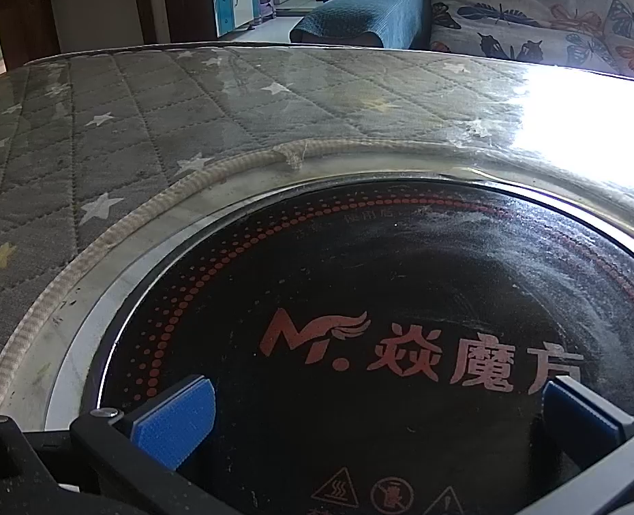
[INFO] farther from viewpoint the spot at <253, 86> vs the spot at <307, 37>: The spot at <307, 37>
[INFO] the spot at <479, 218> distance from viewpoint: 230 mm
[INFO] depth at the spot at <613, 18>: 1270 mm
